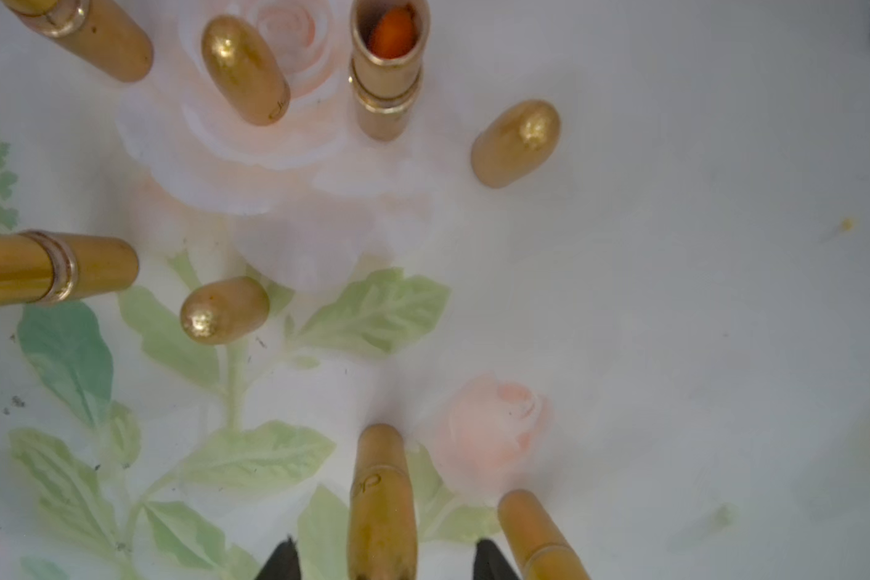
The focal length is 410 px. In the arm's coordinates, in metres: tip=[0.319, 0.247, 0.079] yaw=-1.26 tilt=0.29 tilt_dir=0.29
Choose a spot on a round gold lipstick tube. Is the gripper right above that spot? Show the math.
Round gold lipstick tube: at (381, 532)
Spot straight below the gripper: (387, 549)
Error right in the picture ≈ -0.002 m
Error up in the picture ≈ 0.001 m
Picture right, in the arm's axes = (cos(yaw), sin(yaw)) = (cos(-1.26), sin(-1.26)) = (0.306, -0.952)
Picture up, in the arm's axes = (-sin(yaw), cos(yaw)) = (0.952, 0.306)
Move = error right × picture right + error up × picture up = -0.002 × (0.306, -0.952) + 0.001 × (0.952, 0.306) = (0.000, 0.002) m
Target = tip + move = (0.319, 0.247) + (0.000, 0.002) = (0.319, 0.249) m
Length of the move = √(0.000² + 0.002²) = 0.002 m
Lined up (within 0.02 m)? 0.002 < 0.02, so yes
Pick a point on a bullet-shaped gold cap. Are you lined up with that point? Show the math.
Bullet-shaped gold cap: at (516, 144)
Spot straight below the gripper: (387, 549)
Error right in the picture ≈ 0.035 m
Error up in the picture ≈ 0.092 m
Picture right, in the arm's axes = (cos(yaw), sin(yaw)) = (cos(-1.26), sin(-1.26)) = (0.306, -0.952)
Picture up, in the arm's axes = (-sin(yaw), cos(yaw)) = (0.952, 0.306)
Move = error right × picture right + error up × picture up = 0.035 × (0.306, -0.952) + 0.092 × (0.952, 0.306) = (0.098, -0.005) m
Target = tip + move = (0.319, 0.247) + (0.098, -0.005) = (0.417, 0.242) m
Length of the move = √(0.098² + (-0.005)²) = 0.098 m
Lined up (within 0.02 m)? 0.098 ≥ 0.02, so no
